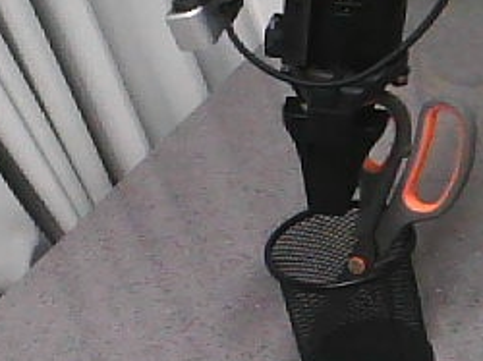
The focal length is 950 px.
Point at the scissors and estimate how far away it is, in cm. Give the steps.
Position in the image: (385, 211)
Endpoints: (359, 180), (456, 198)
Size in the image = sqrt((456 - 359)**2 + (198 - 180)**2) = 99 px
True size ~ 5.8 cm
Distance = focal length * true size / size in the image = 950 * 5.8 / 99 = 55.7 cm
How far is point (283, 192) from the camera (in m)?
0.834
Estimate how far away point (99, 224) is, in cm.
90.7
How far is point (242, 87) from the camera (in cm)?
105.4
